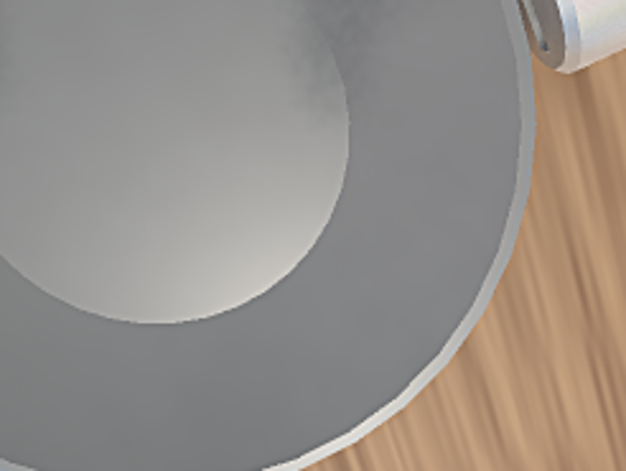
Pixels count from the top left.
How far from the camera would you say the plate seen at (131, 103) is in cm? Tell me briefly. 17.4 centimetres from the camera.
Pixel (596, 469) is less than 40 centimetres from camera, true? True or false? true
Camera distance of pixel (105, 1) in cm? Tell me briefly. Roughly 16.7 centimetres.
